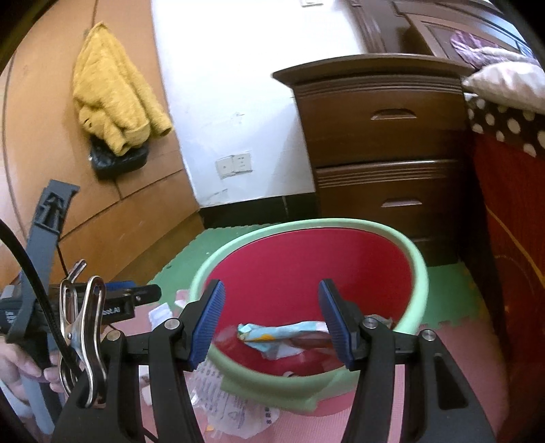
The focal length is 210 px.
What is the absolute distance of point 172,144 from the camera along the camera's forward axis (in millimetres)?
862

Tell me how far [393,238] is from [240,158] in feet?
2.571

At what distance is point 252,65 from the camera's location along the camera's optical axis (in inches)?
25.67

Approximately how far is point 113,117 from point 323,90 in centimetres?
56.0

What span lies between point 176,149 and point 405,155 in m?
0.954

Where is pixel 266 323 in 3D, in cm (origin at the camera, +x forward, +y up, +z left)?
(32.9, -15.9, 1.1)

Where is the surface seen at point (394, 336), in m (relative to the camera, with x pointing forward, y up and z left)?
(0.065, -0.043, -0.049)

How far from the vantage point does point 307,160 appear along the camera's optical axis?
0.789 metres

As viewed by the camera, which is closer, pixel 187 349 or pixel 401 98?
pixel 187 349

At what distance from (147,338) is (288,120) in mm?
821

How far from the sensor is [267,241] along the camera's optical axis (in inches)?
12.26

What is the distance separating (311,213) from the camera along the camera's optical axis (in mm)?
891

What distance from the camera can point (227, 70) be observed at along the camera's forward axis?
686mm

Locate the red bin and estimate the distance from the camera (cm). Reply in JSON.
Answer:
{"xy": [307, 269], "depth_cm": 33.1}

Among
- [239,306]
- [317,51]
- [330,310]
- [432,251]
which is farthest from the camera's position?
[317,51]

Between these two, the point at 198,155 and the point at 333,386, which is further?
the point at 198,155

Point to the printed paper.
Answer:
[218,392]

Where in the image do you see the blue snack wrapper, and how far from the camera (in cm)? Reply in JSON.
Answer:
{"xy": [283, 332], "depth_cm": 23.3}

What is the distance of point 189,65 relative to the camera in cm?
70.3

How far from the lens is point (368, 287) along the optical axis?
0.898 ft
